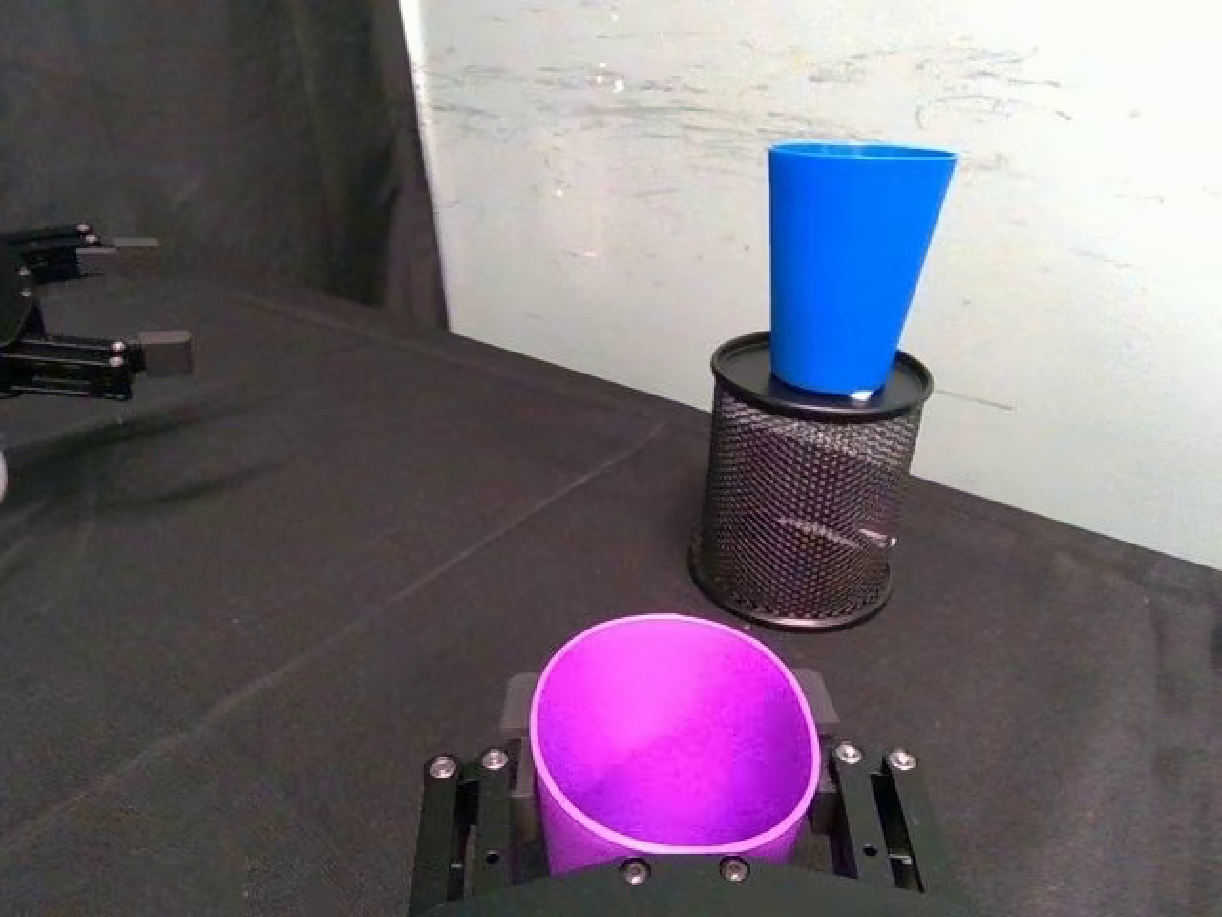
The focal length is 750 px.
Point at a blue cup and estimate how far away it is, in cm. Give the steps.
Position in the image: (854, 205)
Opposite edges: (772, 266), (919, 271)
Size in the image = sqrt((919 - 772)**2 + (271 - 266)**2) = 147 px
Physical size ~ 5.0 cm
Depth = focal length * physical size / size in the image = 750 * 5.0 / 147 = 25.5 cm
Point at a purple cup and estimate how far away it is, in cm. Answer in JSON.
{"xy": [673, 726], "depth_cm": 16.7}
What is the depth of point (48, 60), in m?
0.653
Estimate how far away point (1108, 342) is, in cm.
57.2
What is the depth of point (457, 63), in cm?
90.0
